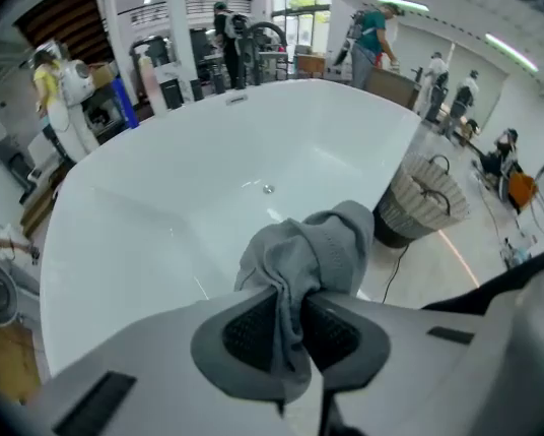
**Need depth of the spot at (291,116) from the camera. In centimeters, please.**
80.8 cm

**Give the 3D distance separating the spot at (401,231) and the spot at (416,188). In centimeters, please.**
29.3 cm

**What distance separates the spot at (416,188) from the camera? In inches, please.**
19.6 in

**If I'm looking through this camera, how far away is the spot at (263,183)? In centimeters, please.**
87.2 cm

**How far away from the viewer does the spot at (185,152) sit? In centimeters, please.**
56.3 cm

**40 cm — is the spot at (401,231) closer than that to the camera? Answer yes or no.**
No

